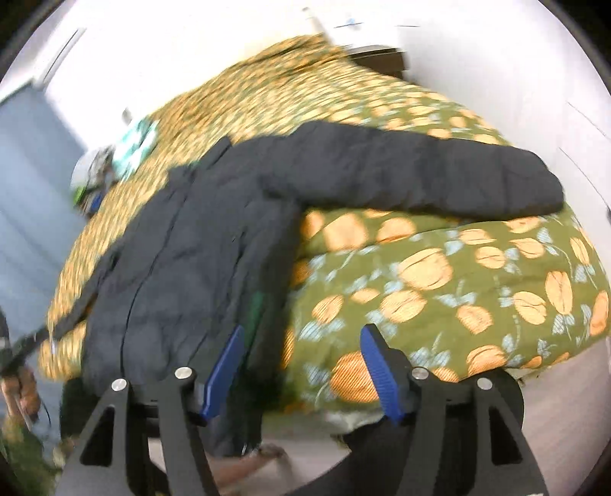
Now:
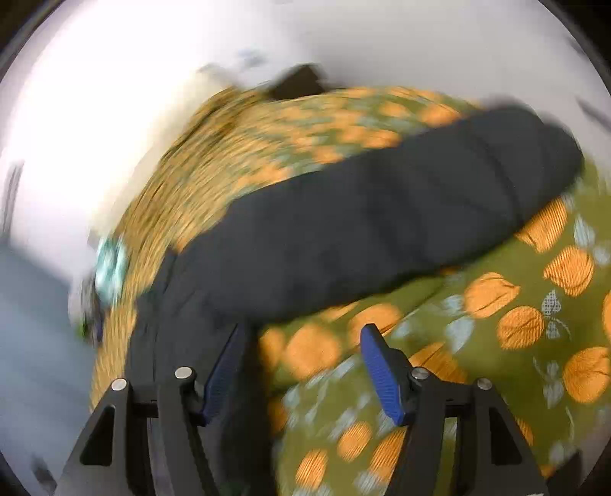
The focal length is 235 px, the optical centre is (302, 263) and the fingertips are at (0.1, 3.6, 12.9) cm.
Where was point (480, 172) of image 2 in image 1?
[494, 178]
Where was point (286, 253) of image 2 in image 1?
[347, 166]
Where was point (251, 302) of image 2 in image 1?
[307, 186]
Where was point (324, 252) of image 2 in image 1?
[378, 173]
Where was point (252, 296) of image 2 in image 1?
[311, 183]
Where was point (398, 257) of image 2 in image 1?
[429, 195]
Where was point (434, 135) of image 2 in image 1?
[474, 144]
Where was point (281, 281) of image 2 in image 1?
[340, 180]
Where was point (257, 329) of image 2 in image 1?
[305, 208]
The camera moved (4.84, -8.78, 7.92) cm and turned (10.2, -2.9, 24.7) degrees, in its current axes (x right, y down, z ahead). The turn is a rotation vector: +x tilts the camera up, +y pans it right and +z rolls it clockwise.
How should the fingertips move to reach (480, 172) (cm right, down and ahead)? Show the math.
In image 1: (494, 178)
Lens distortion: too large to triangulate
Depth by eye ~ 13.2 cm
Right of the camera ~ 13.8 cm
Down from the camera ~ -7.0 cm
Offset = (right, down, depth) - fingertips = (13.8, -7.0, 13.2) - (0.1, 3.6, 12.9) = (13.7, -10.6, 0.3) cm
Between the fingers? no
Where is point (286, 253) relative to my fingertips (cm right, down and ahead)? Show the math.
In image 1: (347, 166)
Lens distortion: too large to triangulate
Depth by eye ~ 22.9 cm
Right of the camera = (x - centre x) * depth / focal length = (286 - 302) * 22.9 / 235 = -1.6 cm
Down from the camera = (y - centre y) * depth / focal length = (253 - 263) * 22.9 / 235 = -1.0 cm
Offset = (right, down, depth) - fingertips = (-1.6, -1.0, 22.9) - (0.1, 3.6, 12.9) = (-1.7, -4.6, 10.0) cm
Between the fingers? no
